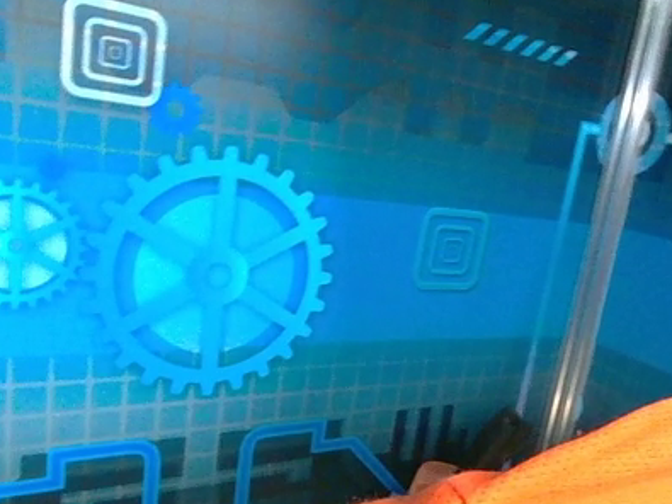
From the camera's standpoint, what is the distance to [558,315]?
1.039 m

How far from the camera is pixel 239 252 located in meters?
0.773

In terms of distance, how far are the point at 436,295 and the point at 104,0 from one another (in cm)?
53.1

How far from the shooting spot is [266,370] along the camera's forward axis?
32.42 inches

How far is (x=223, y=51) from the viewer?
711 millimetres

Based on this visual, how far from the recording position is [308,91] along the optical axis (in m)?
0.764

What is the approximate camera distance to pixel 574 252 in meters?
1.021

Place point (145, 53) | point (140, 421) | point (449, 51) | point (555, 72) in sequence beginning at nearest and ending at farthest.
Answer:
point (145, 53), point (140, 421), point (449, 51), point (555, 72)

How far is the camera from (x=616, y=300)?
1.003 meters

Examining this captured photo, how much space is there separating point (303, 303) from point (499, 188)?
32.6 cm

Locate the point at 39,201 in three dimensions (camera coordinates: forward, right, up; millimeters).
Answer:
(662, -280, 46)

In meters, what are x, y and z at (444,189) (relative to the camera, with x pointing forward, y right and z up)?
(0.884, 0.146, 0.082)

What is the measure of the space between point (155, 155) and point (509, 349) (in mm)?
600

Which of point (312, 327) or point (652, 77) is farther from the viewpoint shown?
point (652, 77)

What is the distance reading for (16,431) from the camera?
0.698m

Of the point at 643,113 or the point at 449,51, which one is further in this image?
the point at 643,113

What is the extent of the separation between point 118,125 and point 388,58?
319 mm

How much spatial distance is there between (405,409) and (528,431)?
6.97 inches

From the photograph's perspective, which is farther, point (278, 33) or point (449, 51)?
point (449, 51)

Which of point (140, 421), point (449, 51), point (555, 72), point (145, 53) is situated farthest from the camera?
point (555, 72)

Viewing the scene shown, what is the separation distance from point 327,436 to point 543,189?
0.474m

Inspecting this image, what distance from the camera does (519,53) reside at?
88.8 centimetres

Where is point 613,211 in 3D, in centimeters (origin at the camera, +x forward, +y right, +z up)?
(99.9, 43.1, 6.3)
